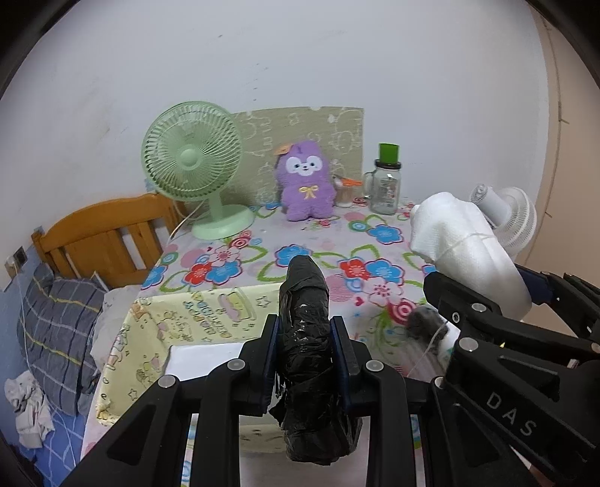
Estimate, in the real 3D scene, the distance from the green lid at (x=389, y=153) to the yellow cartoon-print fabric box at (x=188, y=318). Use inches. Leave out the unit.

21.3

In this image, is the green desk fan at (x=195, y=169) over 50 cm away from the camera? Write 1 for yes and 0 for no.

0

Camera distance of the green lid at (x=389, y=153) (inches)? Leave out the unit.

19.4

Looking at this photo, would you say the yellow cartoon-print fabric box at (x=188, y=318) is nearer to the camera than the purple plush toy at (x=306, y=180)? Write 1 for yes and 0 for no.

1

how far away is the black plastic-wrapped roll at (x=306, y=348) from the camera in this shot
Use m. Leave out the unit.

0.088

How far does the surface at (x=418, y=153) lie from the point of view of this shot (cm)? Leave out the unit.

62.2

